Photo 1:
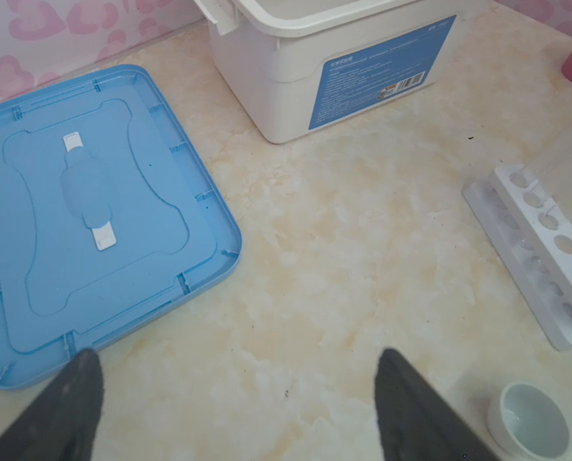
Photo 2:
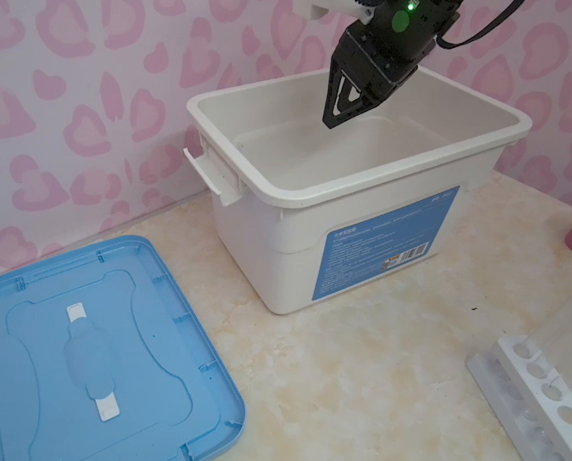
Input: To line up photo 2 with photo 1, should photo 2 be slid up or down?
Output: Up
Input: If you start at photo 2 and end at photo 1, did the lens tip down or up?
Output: Down
